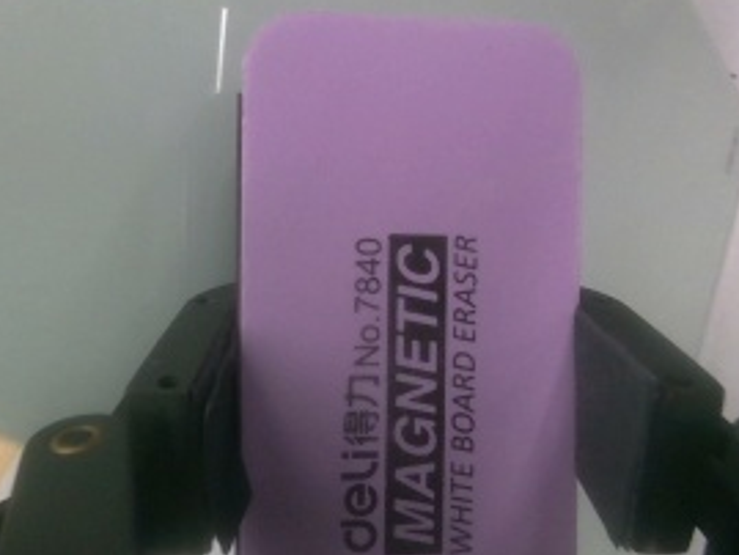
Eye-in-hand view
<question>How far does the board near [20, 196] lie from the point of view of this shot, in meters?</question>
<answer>0.102 m</answer>
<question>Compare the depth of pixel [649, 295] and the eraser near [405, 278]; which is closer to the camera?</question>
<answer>The eraser near [405, 278]</answer>
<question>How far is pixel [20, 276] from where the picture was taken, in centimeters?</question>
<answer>10.2 cm</answer>
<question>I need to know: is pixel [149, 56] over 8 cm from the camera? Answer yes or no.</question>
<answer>Yes</answer>
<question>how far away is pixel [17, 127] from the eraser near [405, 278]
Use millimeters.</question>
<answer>74 mm</answer>
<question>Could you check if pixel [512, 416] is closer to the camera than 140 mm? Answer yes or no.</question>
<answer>Yes</answer>
